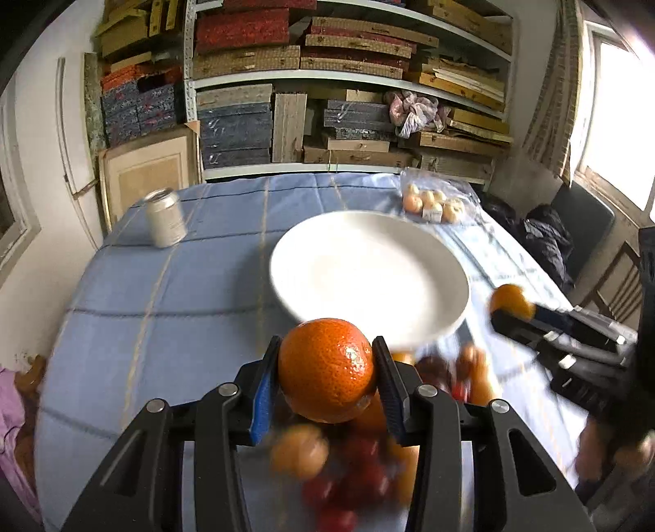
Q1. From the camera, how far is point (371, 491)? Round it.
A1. About 5 inches

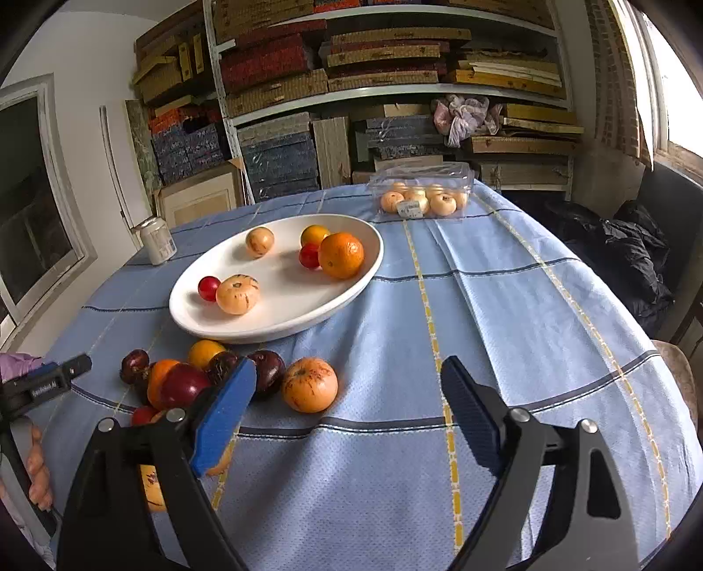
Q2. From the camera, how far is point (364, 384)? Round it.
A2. About 7 inches

